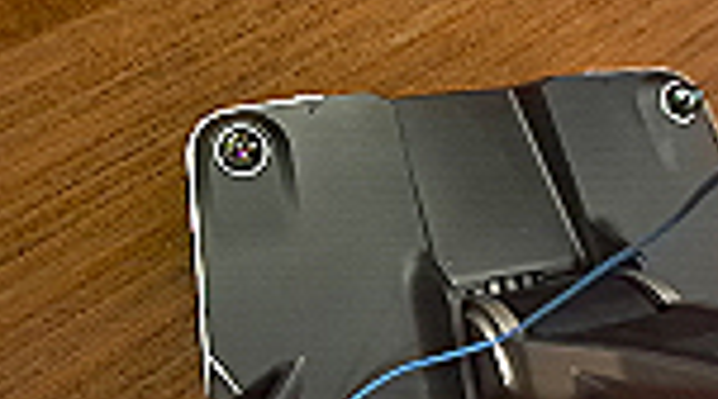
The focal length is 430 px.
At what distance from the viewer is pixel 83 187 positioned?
0.672 meters

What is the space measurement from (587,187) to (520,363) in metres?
0.271

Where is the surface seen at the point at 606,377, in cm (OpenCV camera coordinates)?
(14.9, 10.8, 26.0)

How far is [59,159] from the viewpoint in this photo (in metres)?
0.673

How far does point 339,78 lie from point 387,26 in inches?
5.69

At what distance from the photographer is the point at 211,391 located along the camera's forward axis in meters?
0.384

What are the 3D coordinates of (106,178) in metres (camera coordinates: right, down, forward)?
(-0.396, -0.034, 0.680)

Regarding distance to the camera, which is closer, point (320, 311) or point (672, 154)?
point (320, 311)

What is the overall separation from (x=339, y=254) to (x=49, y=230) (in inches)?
19.78

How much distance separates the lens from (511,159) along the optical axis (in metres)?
0.526

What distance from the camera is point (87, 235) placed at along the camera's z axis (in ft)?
2.173

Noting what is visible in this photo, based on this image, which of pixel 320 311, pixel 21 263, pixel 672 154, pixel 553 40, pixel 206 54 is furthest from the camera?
pixel 553 40

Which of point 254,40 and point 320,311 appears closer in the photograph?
point 320,311

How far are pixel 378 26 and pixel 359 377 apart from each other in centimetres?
64.2

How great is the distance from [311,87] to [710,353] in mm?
651

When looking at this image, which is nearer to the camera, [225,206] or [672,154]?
[225,206]

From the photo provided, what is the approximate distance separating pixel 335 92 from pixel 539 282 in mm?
476

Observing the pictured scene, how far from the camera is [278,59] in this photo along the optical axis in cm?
76.1

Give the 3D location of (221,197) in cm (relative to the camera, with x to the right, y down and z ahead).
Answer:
(-13.7, -0.2, 43.0)

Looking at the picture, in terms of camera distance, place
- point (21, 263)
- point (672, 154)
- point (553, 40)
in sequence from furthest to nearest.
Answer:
1. point (553, 40)
2. point (21, 263)
3. point (672, 154)

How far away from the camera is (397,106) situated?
529 mm

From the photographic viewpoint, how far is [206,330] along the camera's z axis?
39.8 cm

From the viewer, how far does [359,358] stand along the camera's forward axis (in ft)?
1.305
